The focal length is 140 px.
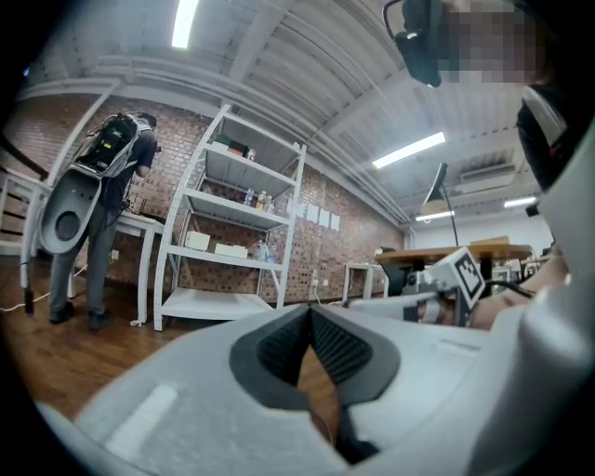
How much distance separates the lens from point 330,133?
188.9 centimetres

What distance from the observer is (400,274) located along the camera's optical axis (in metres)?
1.459

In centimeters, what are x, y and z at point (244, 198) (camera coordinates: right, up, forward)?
(-70.8, 46.9, 162.4)

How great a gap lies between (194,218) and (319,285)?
1957 mm

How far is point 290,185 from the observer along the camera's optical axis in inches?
55.69

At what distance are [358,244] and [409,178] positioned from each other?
2128mm

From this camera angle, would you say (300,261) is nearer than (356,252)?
Yes

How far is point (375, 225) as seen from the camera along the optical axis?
3.375 m

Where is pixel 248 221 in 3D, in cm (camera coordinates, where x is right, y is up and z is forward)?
(-59.3, 16.6, 151.2)

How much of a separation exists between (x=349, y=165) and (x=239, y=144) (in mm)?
2022

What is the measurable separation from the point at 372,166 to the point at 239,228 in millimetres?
2962

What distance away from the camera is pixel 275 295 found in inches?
68.59

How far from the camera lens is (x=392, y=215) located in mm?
4218

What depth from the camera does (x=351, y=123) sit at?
1.637m

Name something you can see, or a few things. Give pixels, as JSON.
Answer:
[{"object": "backpack", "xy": [109, 143]}]

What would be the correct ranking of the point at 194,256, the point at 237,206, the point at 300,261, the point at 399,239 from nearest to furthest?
the point at 194,256 → the point at 237,206 → the point at 300,261 → the point at 399,239

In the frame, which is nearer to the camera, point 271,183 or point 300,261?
point 271,183

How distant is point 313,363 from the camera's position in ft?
2.478
